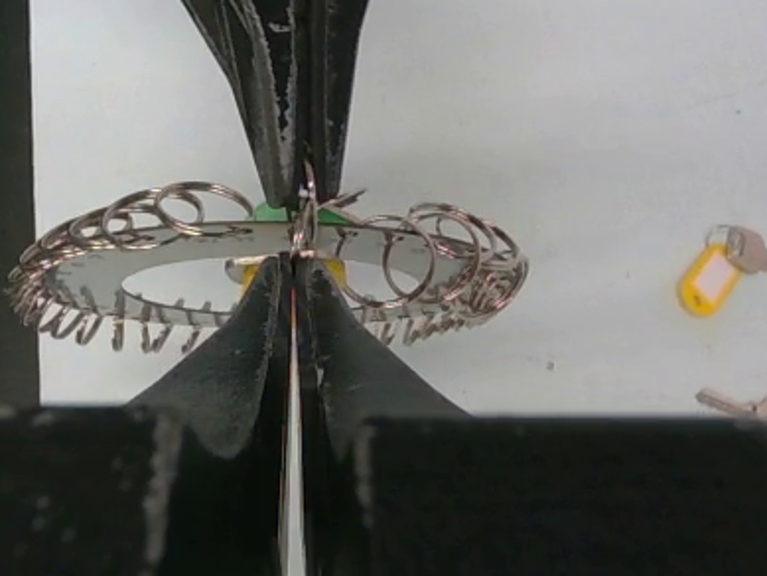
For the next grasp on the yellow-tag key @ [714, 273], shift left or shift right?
right
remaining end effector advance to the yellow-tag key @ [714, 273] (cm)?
14.0 cm
